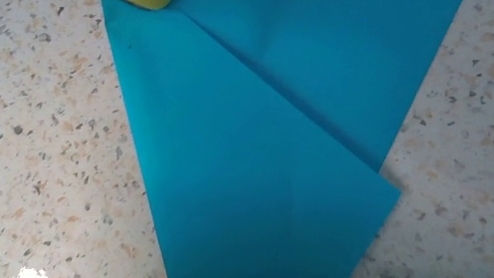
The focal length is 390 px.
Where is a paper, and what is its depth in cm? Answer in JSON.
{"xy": [267, 210], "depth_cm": 11.6}
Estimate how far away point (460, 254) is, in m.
0.10
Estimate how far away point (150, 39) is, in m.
0.13
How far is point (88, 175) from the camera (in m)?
0.13
